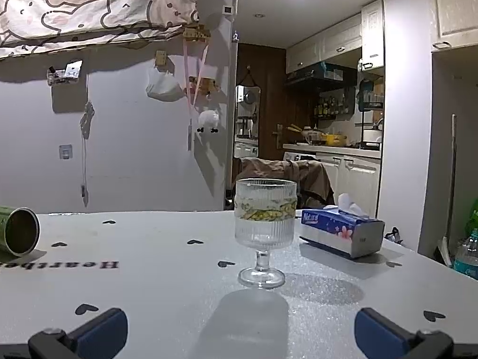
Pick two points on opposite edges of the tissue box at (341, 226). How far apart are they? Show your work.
True span ≈ 6.4 cm
Opposite edges: (335, 252), (346, 212)
Apparent span = √((346 − 335)² + (252 − 212)²) = 41 px
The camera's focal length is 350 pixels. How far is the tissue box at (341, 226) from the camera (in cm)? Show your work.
Distance from the camera = focal length × true span / apparent span = 350 × 6.4 / 41 = 54.6 cm
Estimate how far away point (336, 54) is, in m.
2.56
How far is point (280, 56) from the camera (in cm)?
347.0
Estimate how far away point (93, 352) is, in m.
0.10
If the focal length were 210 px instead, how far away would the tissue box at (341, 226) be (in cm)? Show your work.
Distance from the camera = focal length × true span / apparent span = 210 × 6.4 / 41 = 32.8 cm
